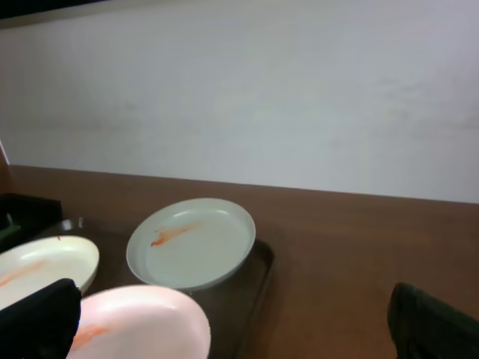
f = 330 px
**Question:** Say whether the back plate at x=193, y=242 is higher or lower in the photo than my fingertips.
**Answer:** higher

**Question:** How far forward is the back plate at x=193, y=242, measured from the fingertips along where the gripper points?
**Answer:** 0.337 meters

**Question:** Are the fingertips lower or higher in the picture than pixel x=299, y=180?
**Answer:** lower

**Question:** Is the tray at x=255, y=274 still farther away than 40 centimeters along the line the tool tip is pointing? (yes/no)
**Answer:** no

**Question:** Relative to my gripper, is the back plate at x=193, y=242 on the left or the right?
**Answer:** left

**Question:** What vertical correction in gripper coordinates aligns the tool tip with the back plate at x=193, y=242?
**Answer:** down 0.224 meters

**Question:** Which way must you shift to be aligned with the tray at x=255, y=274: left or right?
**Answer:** right

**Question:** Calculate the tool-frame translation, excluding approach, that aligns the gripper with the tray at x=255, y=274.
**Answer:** right 0.029 meters, down 0.226 meters

